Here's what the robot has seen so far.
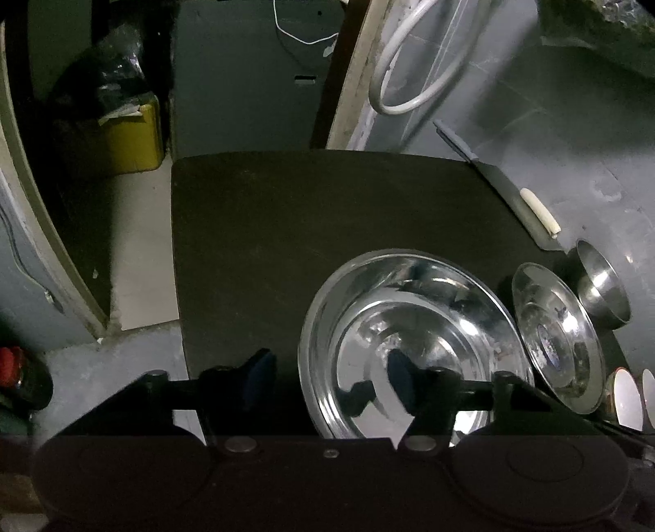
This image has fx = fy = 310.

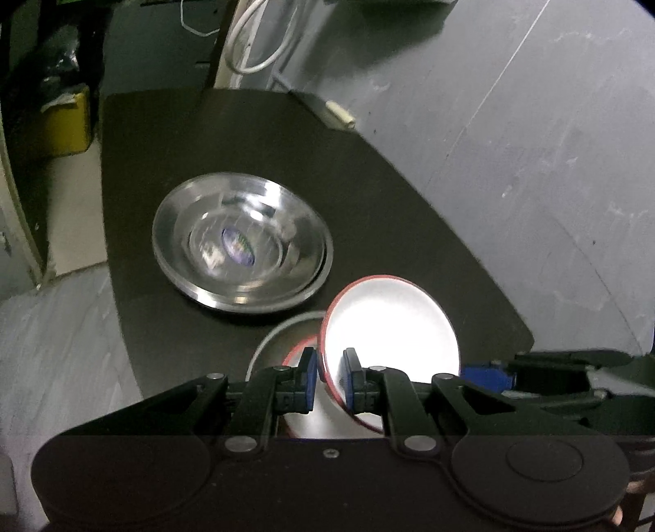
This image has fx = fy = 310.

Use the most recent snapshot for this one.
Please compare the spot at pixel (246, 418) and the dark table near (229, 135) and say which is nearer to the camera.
The spot at pixel (246, 418) is in front.

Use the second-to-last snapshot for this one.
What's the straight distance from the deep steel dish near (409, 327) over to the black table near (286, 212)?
Roughly 14.4 cm in a straight line.

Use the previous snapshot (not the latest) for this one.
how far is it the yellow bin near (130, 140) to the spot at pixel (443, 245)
144.0 cm

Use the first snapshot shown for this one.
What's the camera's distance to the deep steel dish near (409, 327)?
19.5 cm, roughly.

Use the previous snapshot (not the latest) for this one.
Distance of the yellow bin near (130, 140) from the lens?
107.4 cm or so.

